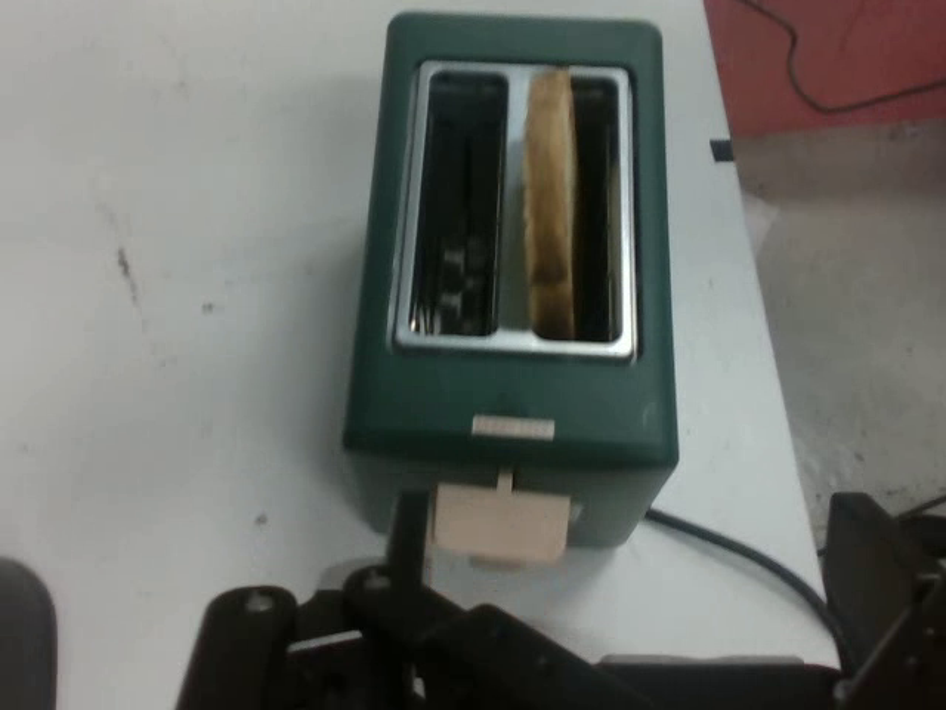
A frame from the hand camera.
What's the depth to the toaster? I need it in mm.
335
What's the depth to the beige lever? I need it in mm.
330
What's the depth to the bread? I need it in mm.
314
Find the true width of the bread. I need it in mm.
18
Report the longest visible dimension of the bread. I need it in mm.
104
